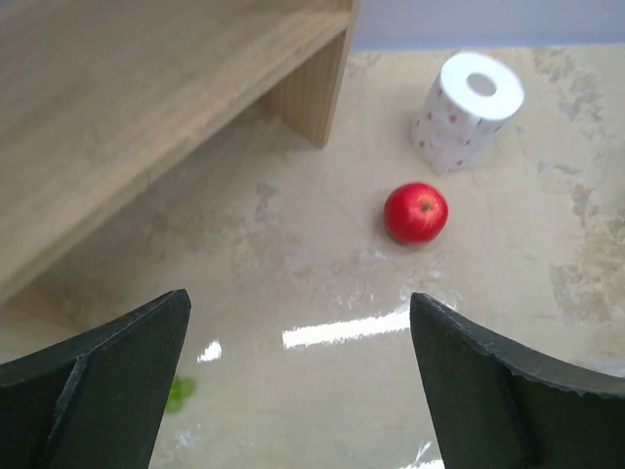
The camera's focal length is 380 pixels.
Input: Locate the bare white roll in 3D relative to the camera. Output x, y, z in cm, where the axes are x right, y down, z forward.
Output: (19.2, -17.4, 46.2)
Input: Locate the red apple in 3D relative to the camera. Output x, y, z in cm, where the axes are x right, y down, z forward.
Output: (11.3, -3.5, 44.4)
